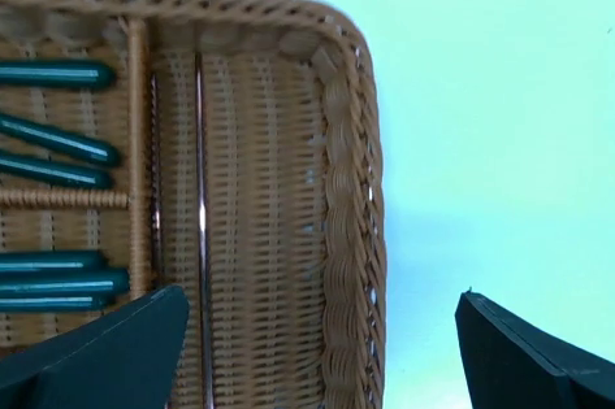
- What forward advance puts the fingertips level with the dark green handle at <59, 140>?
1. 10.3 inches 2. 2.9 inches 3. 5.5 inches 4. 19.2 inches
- 3.
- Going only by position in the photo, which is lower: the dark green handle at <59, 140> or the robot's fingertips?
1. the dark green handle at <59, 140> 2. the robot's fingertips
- 2.
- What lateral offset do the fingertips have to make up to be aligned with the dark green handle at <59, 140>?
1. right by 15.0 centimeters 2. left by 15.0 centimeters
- 2.
